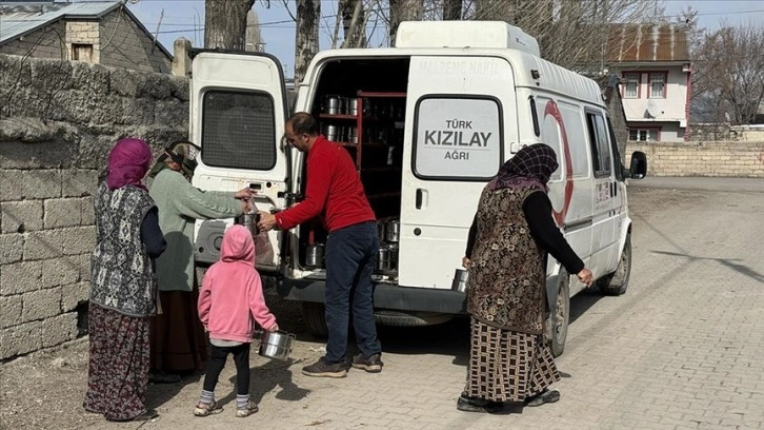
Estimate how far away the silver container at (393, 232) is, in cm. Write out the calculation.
Opposite edges: (392, 219), (392, 243)
True span ≈ 19.8 cm
Span in the image = 243 - 219 = 24 px
Focal length ≈ 930 px
Depth = focal length × true span / span in the image = 930 × 19.8 / 24 = 767.2 cm
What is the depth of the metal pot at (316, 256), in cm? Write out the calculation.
Opposite edges: (314, 243), (314, 268)
True span ≈ 20.2 cm
Span in the image = 268 - 243 = 25 px
Depth = focal length × true span / span in the image = 930 × 20.2 / 25 = 751.4 cm
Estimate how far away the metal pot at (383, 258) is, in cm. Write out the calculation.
Opposite edges: (384, 246), (383, 271)
True span ≈ 20.1 cm
Span in the image = √((384 - 383)² + (271 - 246)²) = 25 px
Depth = focal length × true span / span in the image = 930 × 20.1 / 25 = 747.7 cm
